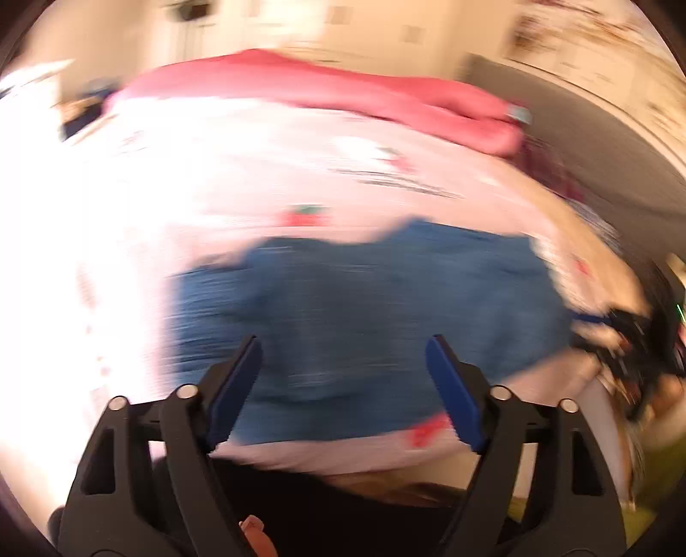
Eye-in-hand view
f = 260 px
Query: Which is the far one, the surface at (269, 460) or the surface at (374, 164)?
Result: The surface at (374, 164)
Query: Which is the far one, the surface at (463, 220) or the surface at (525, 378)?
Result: The surface at (463, 220)
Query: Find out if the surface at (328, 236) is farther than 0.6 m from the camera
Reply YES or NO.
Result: NO
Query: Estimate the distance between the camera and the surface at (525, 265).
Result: 0.298 m
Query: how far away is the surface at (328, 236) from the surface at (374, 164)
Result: 0.218 m
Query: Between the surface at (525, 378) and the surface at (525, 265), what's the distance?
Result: 0.175 m
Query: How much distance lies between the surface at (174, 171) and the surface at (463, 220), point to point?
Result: 0.426 m
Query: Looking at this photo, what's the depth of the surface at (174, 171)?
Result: 0.299 m
